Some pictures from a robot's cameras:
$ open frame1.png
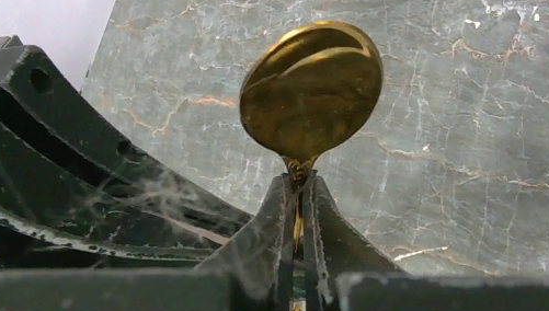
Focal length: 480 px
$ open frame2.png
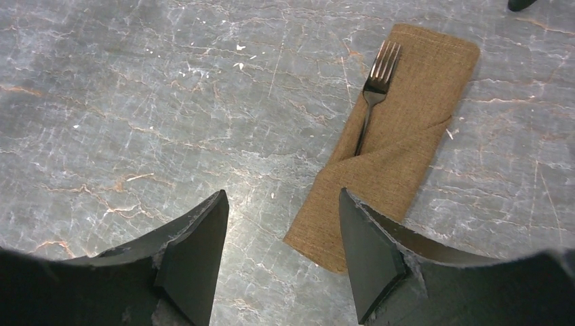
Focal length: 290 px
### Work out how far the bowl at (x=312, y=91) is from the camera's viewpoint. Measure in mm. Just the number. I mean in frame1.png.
117

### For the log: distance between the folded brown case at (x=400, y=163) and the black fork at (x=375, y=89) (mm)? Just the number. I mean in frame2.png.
78

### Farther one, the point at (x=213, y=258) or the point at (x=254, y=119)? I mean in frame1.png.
point at (x=254, y=119)

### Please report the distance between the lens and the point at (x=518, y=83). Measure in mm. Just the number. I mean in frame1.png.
234

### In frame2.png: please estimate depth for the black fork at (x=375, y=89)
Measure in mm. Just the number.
288

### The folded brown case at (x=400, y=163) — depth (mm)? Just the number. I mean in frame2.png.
262

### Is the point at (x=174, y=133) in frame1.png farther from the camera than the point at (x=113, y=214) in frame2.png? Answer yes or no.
Yes.

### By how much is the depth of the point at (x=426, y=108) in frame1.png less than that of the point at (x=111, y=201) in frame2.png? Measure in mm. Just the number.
61

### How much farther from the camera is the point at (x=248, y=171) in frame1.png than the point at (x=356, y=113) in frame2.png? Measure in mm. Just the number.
86

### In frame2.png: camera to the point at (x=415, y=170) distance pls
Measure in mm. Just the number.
261

